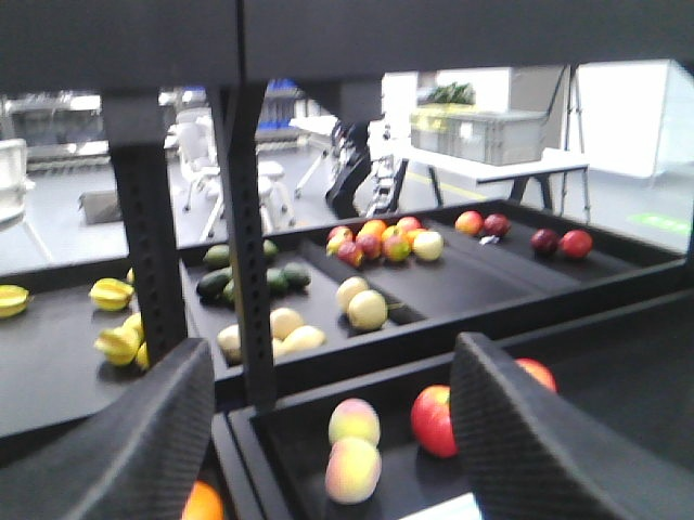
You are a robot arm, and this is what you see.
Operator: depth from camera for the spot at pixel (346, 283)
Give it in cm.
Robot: 120.1 cm
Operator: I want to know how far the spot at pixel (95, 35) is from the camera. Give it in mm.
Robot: 282 mm
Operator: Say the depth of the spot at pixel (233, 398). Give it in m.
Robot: 0.884 m
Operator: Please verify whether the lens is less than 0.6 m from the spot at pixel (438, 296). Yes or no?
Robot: no
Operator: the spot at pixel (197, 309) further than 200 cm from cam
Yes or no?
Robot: no
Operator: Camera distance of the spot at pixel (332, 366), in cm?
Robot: 94.1 cm
